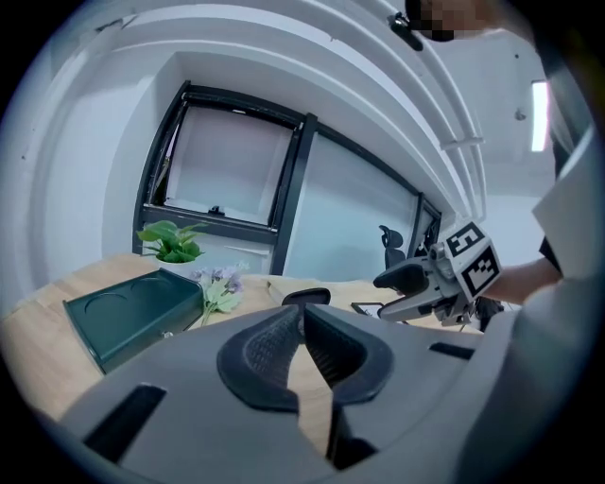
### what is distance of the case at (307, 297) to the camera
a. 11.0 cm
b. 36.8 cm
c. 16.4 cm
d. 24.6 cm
b.

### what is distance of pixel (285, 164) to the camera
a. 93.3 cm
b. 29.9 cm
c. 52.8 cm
a.

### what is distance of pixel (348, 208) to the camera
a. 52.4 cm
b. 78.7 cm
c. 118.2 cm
c.

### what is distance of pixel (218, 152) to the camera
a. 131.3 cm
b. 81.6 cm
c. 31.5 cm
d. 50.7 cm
b.

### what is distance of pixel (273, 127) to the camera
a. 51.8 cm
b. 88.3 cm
b.

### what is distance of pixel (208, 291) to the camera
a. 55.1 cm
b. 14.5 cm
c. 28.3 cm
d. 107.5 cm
c.

